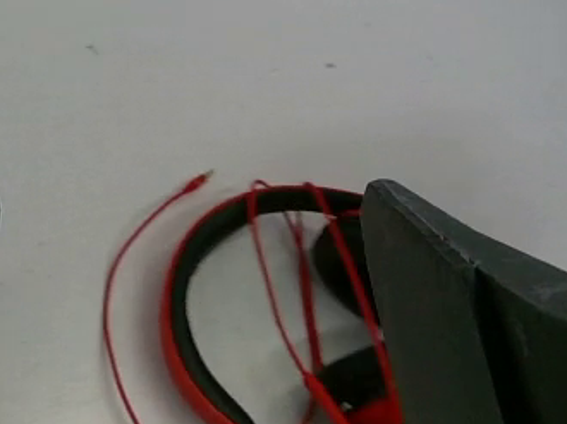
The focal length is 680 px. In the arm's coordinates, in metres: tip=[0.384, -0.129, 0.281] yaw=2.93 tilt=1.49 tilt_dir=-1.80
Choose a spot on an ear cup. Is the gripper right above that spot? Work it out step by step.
Ear cup: at (329, 265)
Spot straight below the gripper: (48, 418)
Offset right in the picture ≈ 0.166 m
Offset up in the picture ≈ 0.102 m
Picture right, in the arm's axes = (cos(yaw), sin(yaw)) = (cos(2.93), sin(2.93)) = (-0.978, 0.210)
Picture up, in the arm's axes = (-sin(yaw), cos(yaw)) = (-0.210, -0.978)
Move = offset right × picture right + offset up × picture up = 0.166 × (-0.978, 0.210) + 0.102 × (-0.210, -0.978) = (-0.184, -0.065) m
Target = tip + move = (0.384, -0.129) + (-0.184, -0.065) = (0.200, -0.194) m
Length of the move = √((-0.184)² + (-0.065)²) = 0.195 m
Lined up (within 0.02 m)? 0.195 ≥ 0.02, so no
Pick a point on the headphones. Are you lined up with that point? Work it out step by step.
Headphones: at (353, 388)
Spot straight below the gripper: (48, 418)
Offset right in the picture ≈ 0.169 m
Offset up in the picture ≈ 0.022 m
Picture right, in the arm's axes = (cos(yaw), sin(yaw)) = (cos(2.93), sin(2.93)) = (-0.978, 0.210)
Picture up, in the arm's axes = (-sin(yaw), cos(yaw)) = (-0.210, -0.978)
Move = offset right × picture right + offset up × picture up = 0.169 × (-0.978, 0.210) + 0.022 × (-0.210, -0.978) = (-0.170, 0.014) m
Target = tip + move = (0.384, -0.129) + (-0.170, 0.014) = (0.214, -0.115) m
Length of the move = √((-0.170)² + 0.014²) = 0.171 m
Lined up (within 0.02 m)? 0.171 ≥ 0.02, so no
